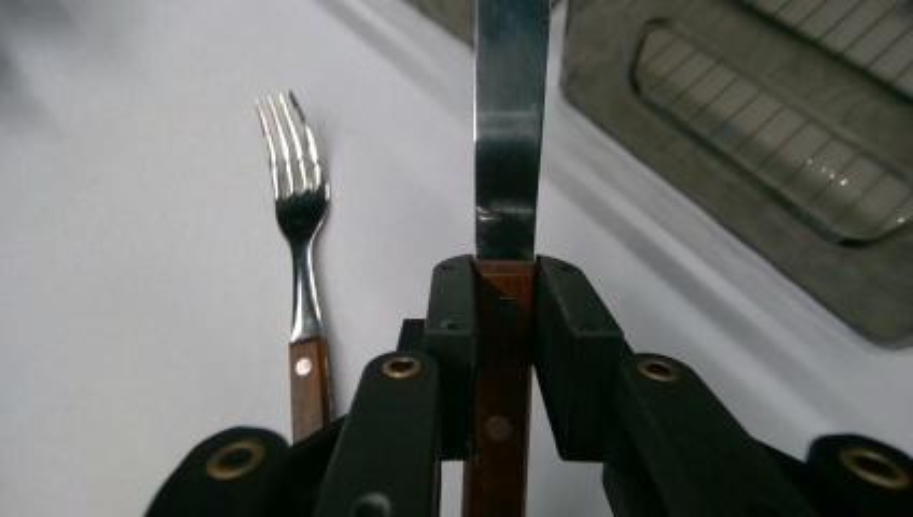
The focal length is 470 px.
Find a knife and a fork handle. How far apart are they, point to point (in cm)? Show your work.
Knife: pixel (504, 246), depth ~ 9.5 cm
Fork handle: pixel (308, 365), depth ~ 16.4 cm
Difference in the image plane ~ 7.3 cm
Depth difference = 16.4 - 9.5 = 6.9 cm
Straight-line distance = sqrt(difference in the image plane**2 + depth difference**2) = sqrt(7.3**2 + 6.9**2) = 10.0 cm
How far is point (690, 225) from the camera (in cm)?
17.0
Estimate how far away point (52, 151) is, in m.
0.234
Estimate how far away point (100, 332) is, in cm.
19.2
